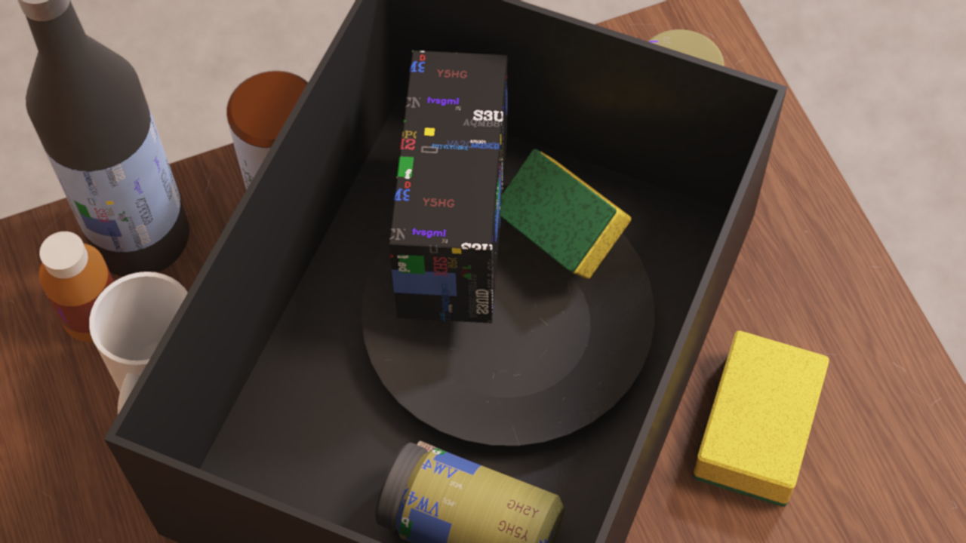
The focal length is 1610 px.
At what distance from the camera does the sponge at (761, 418) appear?
A: 0.59 m B: 1.11 m
B
At what distance from the camera does the bottle at (72, 280) appear?
A: 0.70 m B: 2.85 m C: 1.12 m D: 1.79 m
C
At what distance from the camera does the jar at (463, 502) appear?
A: 1.69 m B: 4.31 m C: 1.05 m D: 2.70 m
C
At what distance from the camera does the plate at (527, 351) appear?
A: 2.26 m B: 0.61 m C: 1.17 m D: 4.34 m
C
At what distance from the camera does the surface at (167, 381) appear?
A: 1.82 m B: 1.02 m
B
At what distance from the camera does the surface at (4, 328) appear?
A: 1.20 m B: 1.75 m C: 2.56 m
A
